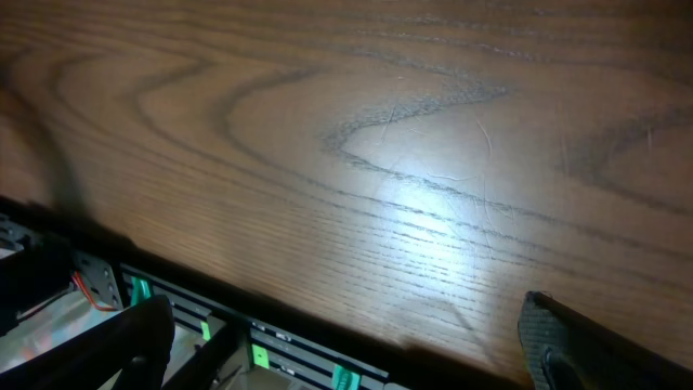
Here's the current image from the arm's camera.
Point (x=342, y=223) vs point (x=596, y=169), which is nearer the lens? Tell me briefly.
It looks like point (x=596, y=169) is nearer.
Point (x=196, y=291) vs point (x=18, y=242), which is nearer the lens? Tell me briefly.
It looks like point (x=196, y=291) is nearer.
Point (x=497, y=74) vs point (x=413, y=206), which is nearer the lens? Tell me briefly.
It looks like point (x=497, y=74) is nearer.
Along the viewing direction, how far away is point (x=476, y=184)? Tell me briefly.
Depth: 20.1 centimeters.
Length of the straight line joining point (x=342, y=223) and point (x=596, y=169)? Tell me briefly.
The distance is about 15.2 centimeters.
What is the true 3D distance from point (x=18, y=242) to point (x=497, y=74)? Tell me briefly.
It comes to 55.8 centimeters.
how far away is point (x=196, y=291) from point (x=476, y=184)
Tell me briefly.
Approximately 27.4 centimeters.
